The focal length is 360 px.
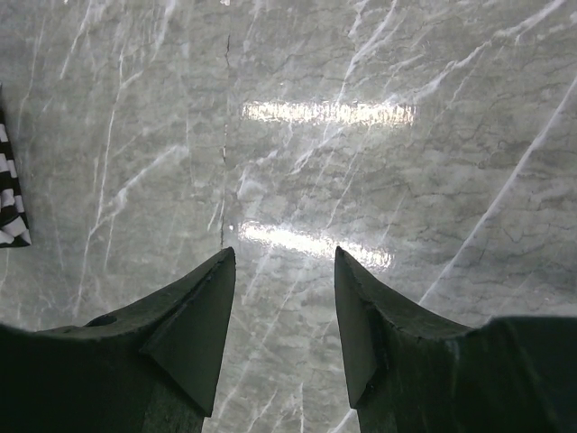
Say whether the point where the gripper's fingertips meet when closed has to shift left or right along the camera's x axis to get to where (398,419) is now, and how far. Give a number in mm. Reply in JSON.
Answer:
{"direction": "right", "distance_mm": 24}

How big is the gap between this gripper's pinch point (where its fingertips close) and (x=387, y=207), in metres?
0.090

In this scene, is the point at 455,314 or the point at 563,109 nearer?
the point at 563,109

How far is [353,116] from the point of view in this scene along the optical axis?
0.212 metres

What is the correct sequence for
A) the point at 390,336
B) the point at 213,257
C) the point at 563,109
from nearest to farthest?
the point at 390,336
the point at 213,257
the point at 563,109

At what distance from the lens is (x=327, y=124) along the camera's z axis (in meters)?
0.220

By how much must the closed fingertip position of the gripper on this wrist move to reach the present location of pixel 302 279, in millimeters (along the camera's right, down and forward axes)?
(10, 26, 97)

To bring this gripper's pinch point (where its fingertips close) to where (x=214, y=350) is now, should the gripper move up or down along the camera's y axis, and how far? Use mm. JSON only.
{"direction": "down", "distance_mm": 25}

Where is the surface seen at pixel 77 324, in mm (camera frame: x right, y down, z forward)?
(-239, 119, 382)

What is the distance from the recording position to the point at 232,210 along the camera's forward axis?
0.264 metres

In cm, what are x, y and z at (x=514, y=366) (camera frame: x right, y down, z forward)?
(2.0, 1.4, 3.2)

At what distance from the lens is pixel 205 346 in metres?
0.103

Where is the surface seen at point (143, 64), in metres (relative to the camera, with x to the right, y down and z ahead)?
(-0.121, -0.120, 0.280)

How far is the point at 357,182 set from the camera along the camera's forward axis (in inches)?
8.57

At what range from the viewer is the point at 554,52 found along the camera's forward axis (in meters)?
0.165

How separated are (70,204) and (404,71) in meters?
0.335

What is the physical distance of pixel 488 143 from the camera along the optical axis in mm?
183

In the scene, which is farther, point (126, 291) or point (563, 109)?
point (126, 291)

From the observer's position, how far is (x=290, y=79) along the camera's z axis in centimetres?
22.7

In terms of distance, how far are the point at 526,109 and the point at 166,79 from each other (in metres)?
0.243

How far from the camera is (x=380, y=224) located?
8.48 inches

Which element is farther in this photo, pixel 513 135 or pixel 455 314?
pixel 455 314

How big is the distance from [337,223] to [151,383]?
17.2cm

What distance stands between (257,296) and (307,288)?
0.044 metres

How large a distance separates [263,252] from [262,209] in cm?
3.1

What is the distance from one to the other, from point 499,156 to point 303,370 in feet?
0.625

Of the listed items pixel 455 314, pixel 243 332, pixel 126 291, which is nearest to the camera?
pixel 455 314
